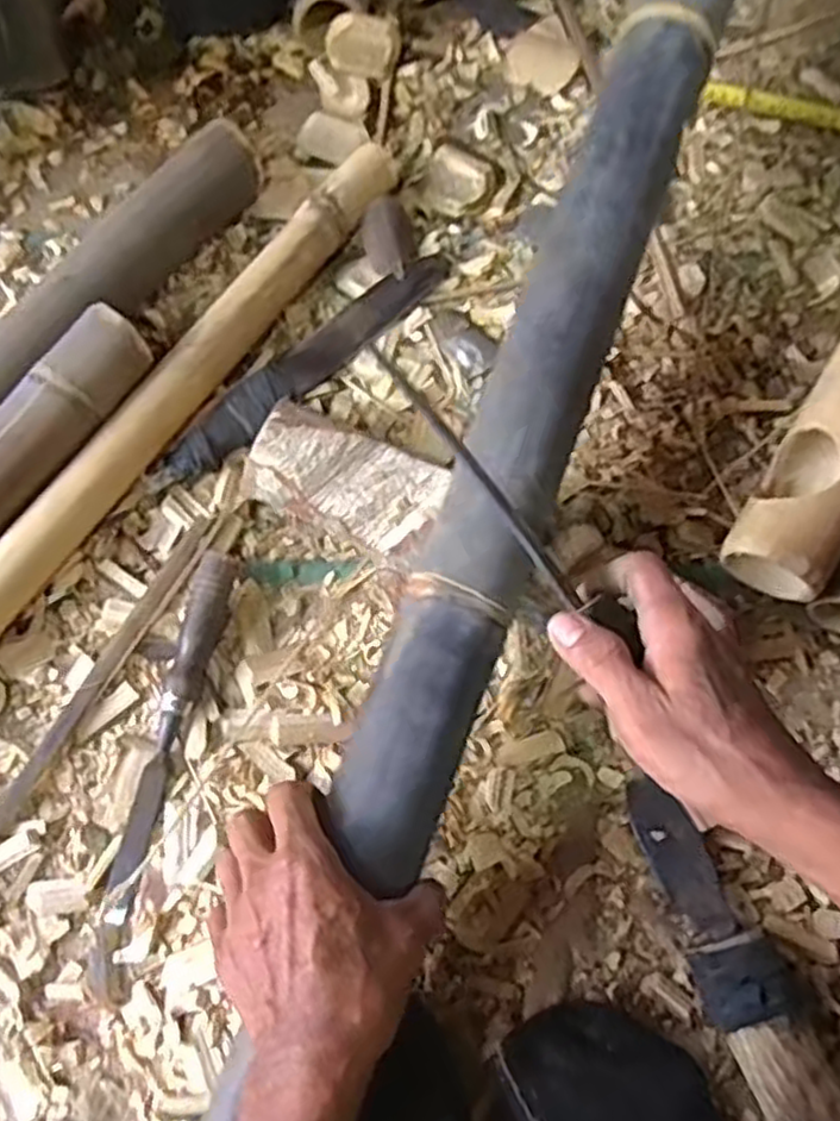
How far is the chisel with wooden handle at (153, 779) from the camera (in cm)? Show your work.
Endpoints: (221, 553), (98, 999)
Actual size ≈ 29.7 cm
Apparent size = √((221 − 98)² + (999 − 553)²) = 463 px
Focal length ≈ 840 px
Depth = focal length × actual size ÷ apparent size = 840 × 29.7 ÷ 463 = 53.9 cm
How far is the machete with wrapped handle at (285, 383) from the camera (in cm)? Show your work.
Endpoints: (159, 482), (438, 255)
Actual size ≈ 26.1 cm
Apparent size = √((438 − 159)² + (482 − 255)²) = 360 px
Depth = focal length × actual size ÷ apparent size = 840 × 26.1 ÷ 360 = 60.9 cm
